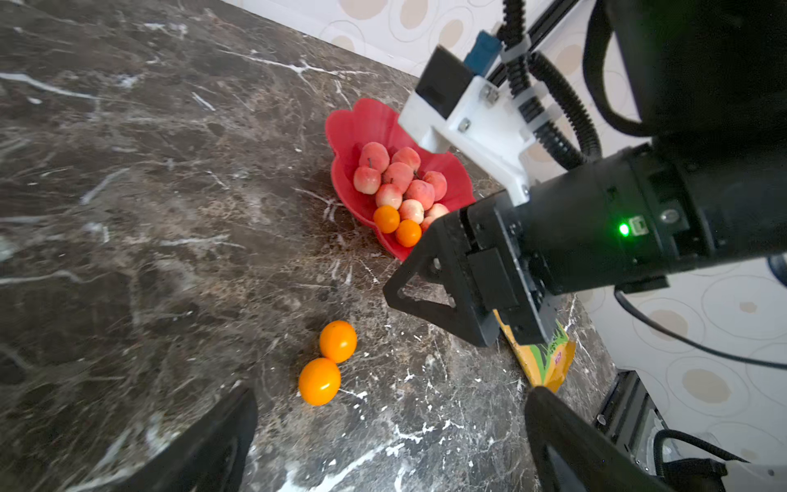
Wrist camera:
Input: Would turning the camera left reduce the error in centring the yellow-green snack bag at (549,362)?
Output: no
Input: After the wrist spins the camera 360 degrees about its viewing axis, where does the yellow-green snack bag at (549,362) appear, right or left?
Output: right
